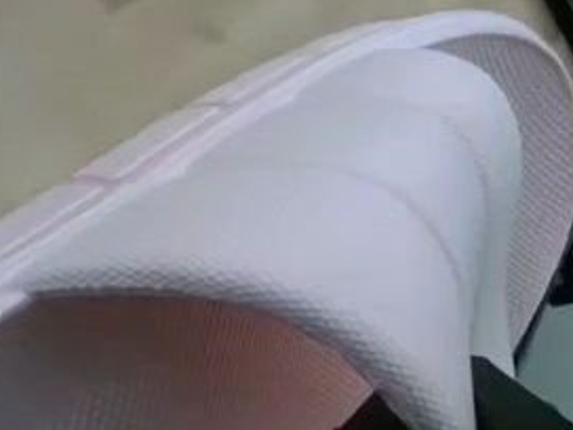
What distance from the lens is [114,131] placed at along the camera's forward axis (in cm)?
33.7

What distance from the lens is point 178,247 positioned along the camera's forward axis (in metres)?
0.085

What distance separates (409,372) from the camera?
0.075m

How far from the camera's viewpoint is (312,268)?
0.080 meters

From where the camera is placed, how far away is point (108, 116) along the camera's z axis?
0.338 metres

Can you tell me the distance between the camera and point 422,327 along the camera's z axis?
0.081 m

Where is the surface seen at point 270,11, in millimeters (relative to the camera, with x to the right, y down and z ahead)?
(-8, -126, 439)

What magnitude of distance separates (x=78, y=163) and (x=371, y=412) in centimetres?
26.3

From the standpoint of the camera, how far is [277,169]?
0.108m

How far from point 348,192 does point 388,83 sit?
50 millimetres

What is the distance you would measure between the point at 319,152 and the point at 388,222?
22mm

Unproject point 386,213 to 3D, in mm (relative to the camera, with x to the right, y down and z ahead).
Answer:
(15, 0, 99)

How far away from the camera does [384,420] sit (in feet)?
0.253

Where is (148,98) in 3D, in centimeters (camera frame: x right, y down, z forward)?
(-6.7, -5.7, 35.6)

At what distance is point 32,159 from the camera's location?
30.5 centimetres

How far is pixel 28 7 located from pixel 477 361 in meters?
0.289
